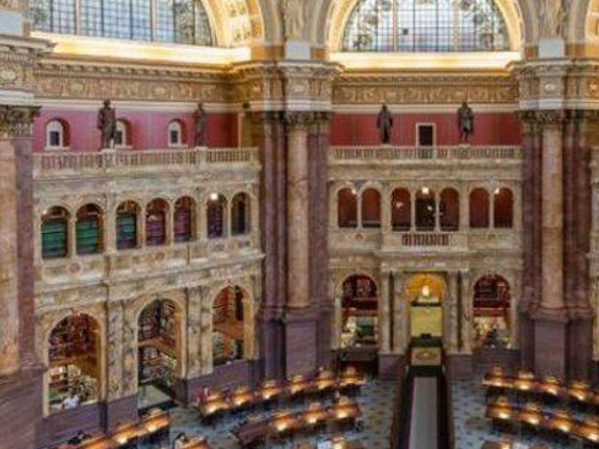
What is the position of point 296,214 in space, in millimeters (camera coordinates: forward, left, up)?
(37416, 55, 446)

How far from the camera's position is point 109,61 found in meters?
34.7

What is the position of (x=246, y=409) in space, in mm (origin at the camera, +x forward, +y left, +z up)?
(35155, 1947, -7081)

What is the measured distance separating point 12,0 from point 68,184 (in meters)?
6.72

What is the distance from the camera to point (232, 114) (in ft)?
129

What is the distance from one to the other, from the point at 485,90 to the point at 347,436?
16370mm

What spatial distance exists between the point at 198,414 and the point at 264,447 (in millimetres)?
4934

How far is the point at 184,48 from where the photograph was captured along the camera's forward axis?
37.6 meters

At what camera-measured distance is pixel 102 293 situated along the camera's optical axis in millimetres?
33666

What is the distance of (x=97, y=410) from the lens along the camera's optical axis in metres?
34.3

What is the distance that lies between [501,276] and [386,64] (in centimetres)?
1077

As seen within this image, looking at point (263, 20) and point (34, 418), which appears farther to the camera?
point (263, 20)

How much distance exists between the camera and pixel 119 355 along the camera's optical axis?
3453cm

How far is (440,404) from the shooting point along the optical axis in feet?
105

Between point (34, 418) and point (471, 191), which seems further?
point (471, 191)

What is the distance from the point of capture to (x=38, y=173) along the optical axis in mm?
31432

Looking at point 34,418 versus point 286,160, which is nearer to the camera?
point 34,418

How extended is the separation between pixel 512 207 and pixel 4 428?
21.3 metres

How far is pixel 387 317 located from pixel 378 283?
58.1 inches

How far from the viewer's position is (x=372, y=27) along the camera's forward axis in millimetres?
40273

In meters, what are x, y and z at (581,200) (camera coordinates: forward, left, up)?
(35.52, -11.59, 0.98)
